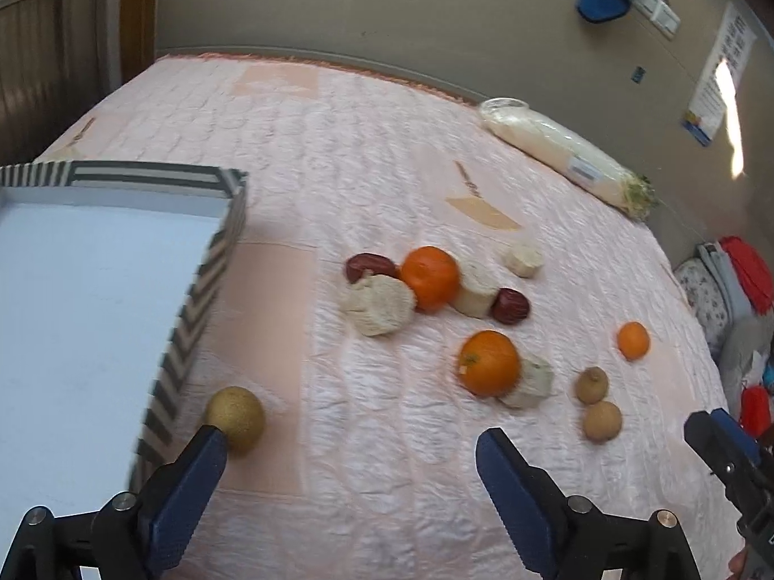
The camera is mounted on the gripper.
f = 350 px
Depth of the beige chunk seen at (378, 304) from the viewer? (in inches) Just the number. 6.5
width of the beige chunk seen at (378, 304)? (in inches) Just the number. 1.3
